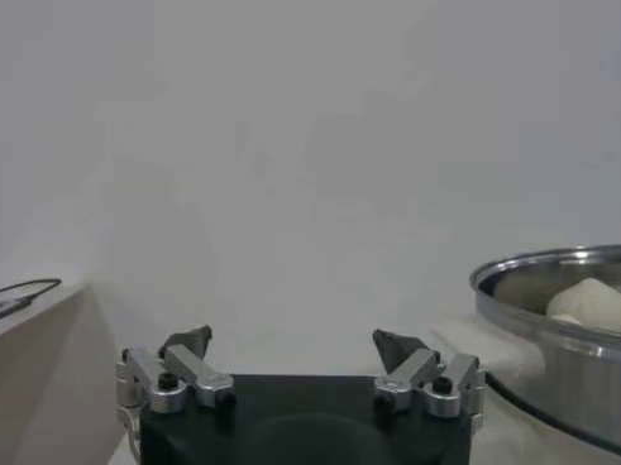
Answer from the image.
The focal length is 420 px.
<question>Given 300 millimetres, is the baozi @ (591, 306) nearer the camera than that?</question>
<answer>No.</answer>
<question>Determine whether the point at (463, 52) is positioned at a distance of less than 1300 millimetres from the camera.</question>
<answer>Yes.</answer>
<question>Find the distance between the point at (118, 346) and the camera. Reply in plain English.</question>
<answer>654 millimetres or so.</answer>
<question>Camera distance of the point at (153, 277)? Reply in plain English.</question>
<answer>Around 646 millimetres.</answer>
<question>What's the as-the-crow-flies distance from the baozi @ (591, 306) to the point at (445, 147)? Reply in plain English.</question>
<answer>I get 323 millimetres.</answer>
<question>From the camera, how far is the point at (371, 354)? Reply in plain English.</question>
<answer>That's 681 millimetres.</answer>
